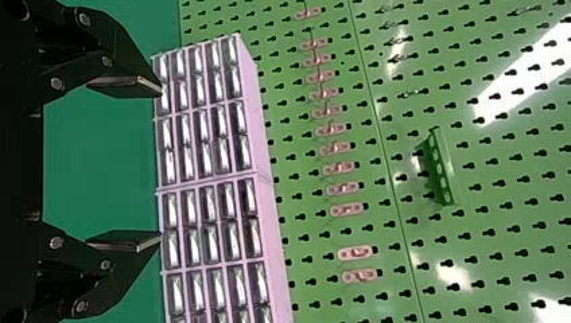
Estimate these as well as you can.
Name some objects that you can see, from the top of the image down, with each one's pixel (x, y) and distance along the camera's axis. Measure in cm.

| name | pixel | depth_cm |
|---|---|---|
| green metal bracket | [437, 160] | 63.1 |
| green pegboard | [449, 203] | 60.6 |

